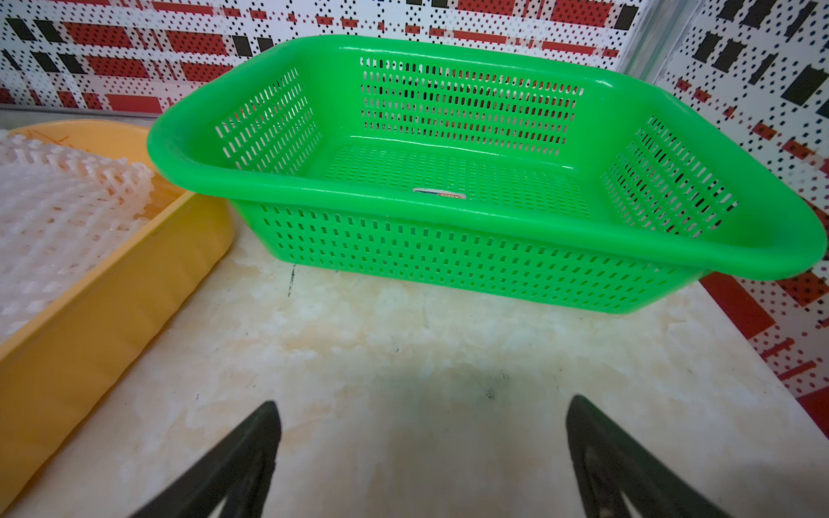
**The yellow tray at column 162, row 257 sits on which side of the fingers, left or right?**
left

**Am I supposed to move up or down in my camera frame to point at the yellow tray?**
up

**How far forward must the end effector still travel before its fingertips draw even with the yellow tray? (Unit: inches)**
about 3.3 inches

